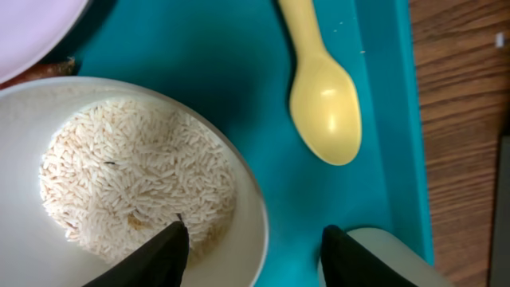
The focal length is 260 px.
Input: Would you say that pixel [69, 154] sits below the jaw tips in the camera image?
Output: No.
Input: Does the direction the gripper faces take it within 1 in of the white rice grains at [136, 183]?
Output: No.
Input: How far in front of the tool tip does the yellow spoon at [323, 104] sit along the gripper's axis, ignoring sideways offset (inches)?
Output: 1.9 in.
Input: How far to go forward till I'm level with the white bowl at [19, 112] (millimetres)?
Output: 18 mm.
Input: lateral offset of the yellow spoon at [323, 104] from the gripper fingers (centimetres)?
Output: 3.3 cm to the right.
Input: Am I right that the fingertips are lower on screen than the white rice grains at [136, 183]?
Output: Yes.
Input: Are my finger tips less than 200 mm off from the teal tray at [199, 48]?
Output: Yes.
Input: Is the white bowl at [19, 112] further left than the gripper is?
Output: Yes.
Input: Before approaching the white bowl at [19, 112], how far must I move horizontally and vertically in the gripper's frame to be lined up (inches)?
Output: 3.4 in to the left, then 1.6 in up.
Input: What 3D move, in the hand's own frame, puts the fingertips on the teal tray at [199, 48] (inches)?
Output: 1.0 in to the left, then 2.3 in up, then 2.2 in forward.
